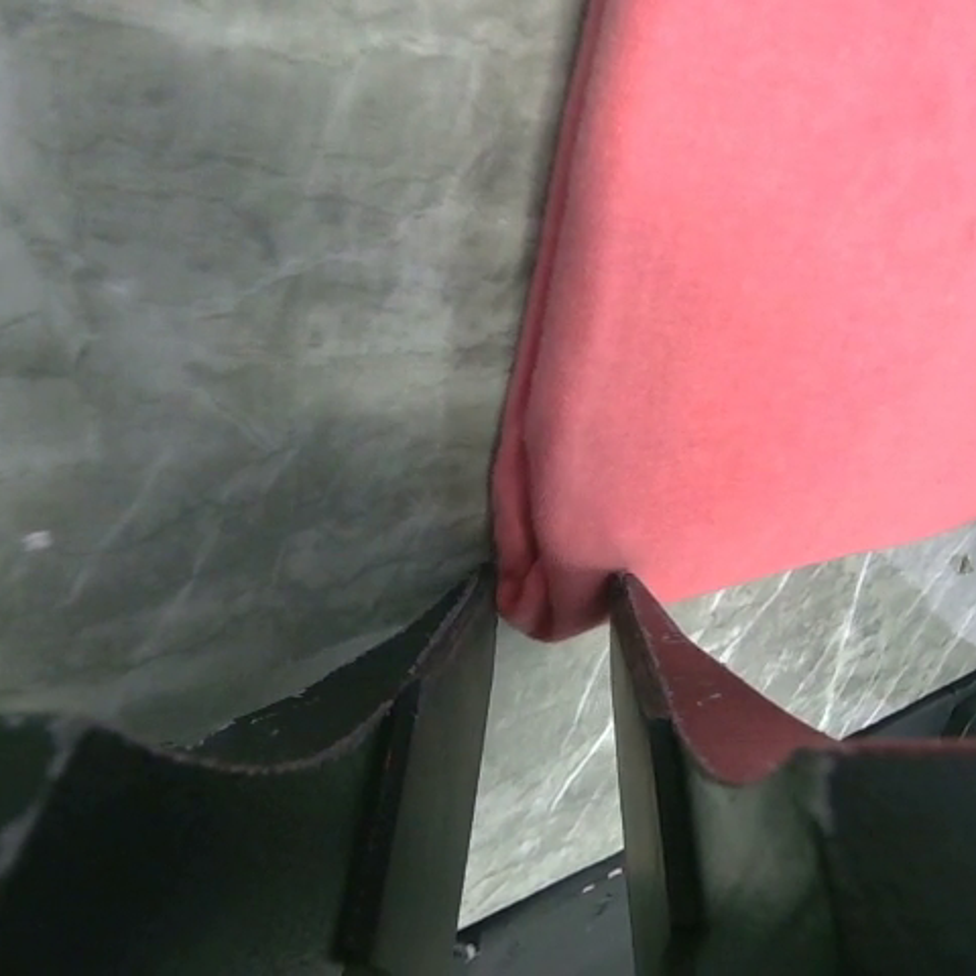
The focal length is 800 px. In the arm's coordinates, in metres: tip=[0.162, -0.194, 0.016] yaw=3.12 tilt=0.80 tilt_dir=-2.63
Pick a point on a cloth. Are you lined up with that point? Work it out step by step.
Cloth: pixel (857, 232)
Spot straight below the gripper: (549, 587)
Offset right in the picture ≈ 0.076 m
Offset up in the picture ≈ 0.057 m
Picture right, in the arm's axes = (cos(yaw), sin(yaw)) = (cos(3.12), sin(3.12)) = (-1.000, 0.022)
Picture up, in the arm's axes = (-sin(yaw), cos(yaw)) = (-0.022, -1.000)
Move = offset right × picture right + offset up × picture up = 0.076 × (-1.000, 0.022) + 0.057 × (-0.022, -1.000) = (-0.077, -0.055) m
New position = tip + move = (0.162, -0.194) + (-0.077, -0.055) = (0.085, -0.249) m
Length of the move = √((-0.077)² + (-0.055)²) = 0.095 m
Lined up (within 0.02 m)? 0.095 ≥ 0.02, so no
